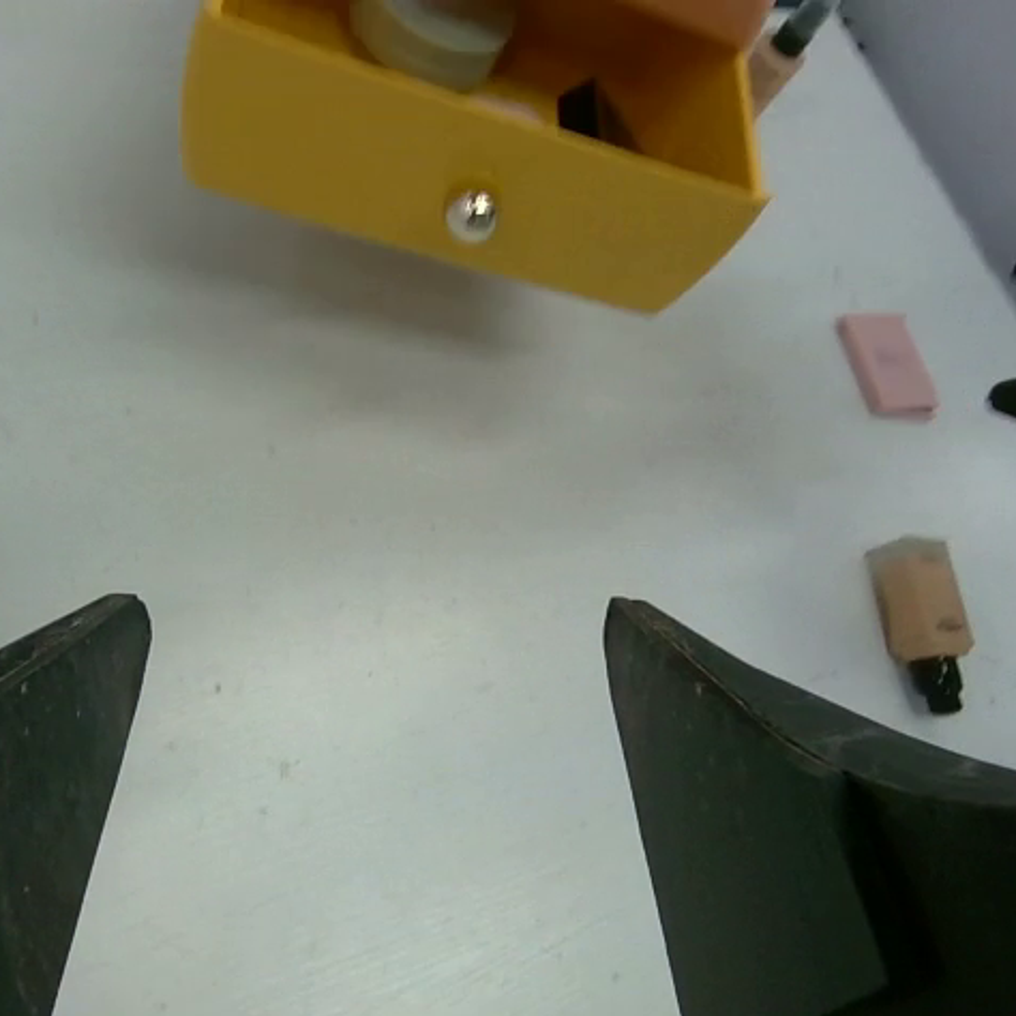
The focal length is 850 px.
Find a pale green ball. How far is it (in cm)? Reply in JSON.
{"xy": [431, 33], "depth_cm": 36.6}
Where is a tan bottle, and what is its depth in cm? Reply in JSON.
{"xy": [920, 605], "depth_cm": 47.4}
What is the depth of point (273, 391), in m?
0.43
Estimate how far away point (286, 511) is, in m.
0.41
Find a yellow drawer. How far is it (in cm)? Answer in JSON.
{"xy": [461, 183], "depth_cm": 32.1}
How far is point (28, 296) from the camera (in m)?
0.40
